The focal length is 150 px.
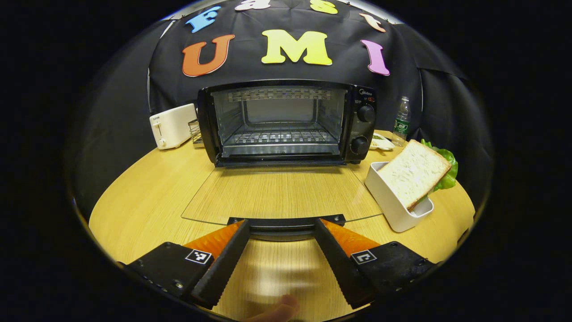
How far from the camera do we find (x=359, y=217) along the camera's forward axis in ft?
0.602

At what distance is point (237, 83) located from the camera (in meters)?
0.202

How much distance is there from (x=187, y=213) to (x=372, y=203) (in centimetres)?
31.8

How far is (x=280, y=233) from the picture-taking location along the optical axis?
0.150m

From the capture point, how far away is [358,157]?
0.939ft

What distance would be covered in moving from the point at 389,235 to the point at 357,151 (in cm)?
19.7

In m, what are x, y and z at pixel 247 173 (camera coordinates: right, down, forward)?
(-0.077, 0.022, 0.296)

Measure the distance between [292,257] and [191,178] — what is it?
10.69 inches

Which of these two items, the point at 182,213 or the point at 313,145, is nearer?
the point at 182,213

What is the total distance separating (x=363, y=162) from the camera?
327mm

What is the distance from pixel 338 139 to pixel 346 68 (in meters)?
0.565

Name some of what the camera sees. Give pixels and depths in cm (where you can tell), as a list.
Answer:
- worktop (147, 192)
- white tray (389, 197): 17.4 cm
- door handle (286, 222): 15.3 cm

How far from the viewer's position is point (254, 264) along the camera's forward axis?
126mm

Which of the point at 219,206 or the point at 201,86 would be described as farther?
the point at 201,86

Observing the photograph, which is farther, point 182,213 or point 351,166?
point 351,166

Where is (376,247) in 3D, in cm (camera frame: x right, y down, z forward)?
(6.5, 6.7, 6.7)

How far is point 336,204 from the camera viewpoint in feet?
0.699

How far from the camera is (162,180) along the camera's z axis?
0.257 m
